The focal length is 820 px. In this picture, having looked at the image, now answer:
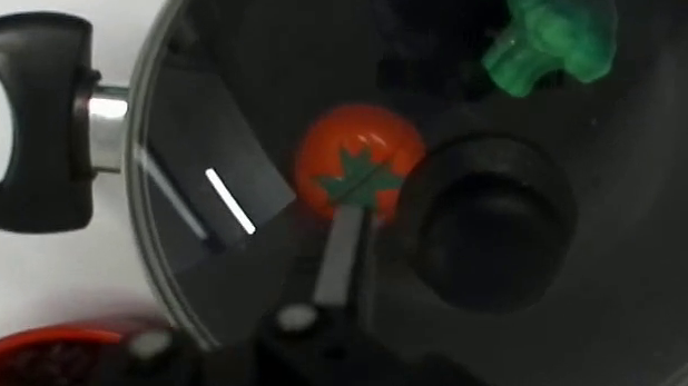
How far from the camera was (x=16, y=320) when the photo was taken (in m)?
0.458

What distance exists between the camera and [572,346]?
13.58 inches

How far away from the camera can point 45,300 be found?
45.3cm

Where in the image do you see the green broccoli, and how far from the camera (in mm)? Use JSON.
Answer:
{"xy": [557, 33], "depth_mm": 326}

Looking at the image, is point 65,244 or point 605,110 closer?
point 605,110

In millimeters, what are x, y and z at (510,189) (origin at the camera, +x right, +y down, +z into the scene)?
(50, -1, 240)

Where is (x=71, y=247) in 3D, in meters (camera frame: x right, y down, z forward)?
(-0.137, 0.027, 0.438)

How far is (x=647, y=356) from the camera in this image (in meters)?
0.328

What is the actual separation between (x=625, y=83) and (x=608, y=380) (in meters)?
0.130

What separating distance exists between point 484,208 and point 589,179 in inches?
5.98

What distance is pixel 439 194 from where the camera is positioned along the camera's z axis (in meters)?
0.246

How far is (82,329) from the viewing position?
397 millimetres

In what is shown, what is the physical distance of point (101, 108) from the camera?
1.003 ft

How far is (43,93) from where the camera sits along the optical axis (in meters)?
0.298

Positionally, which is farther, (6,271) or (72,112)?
(6,271)

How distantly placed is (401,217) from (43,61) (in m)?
0.136

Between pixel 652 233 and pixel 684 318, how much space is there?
0.142 ft

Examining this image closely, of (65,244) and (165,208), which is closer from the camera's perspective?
(165,208)
